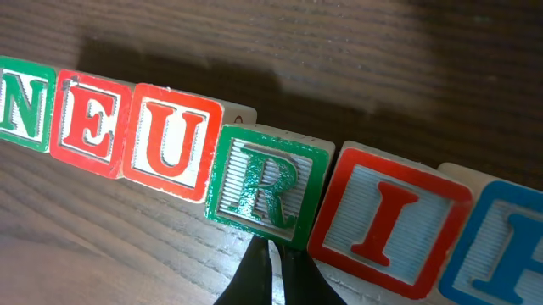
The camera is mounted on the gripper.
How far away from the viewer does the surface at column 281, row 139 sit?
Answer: Roughly 71mm.
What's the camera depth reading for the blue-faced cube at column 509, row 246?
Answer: Roughly 59mm.
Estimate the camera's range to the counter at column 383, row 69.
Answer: Roughly 91mm.
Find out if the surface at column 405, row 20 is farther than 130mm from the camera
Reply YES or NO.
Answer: NO.
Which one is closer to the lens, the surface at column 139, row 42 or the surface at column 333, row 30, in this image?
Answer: The surface at column 333, row 30.
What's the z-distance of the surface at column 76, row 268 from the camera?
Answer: Roughly 136mm.
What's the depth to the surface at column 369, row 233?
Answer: Roughly 66mm.
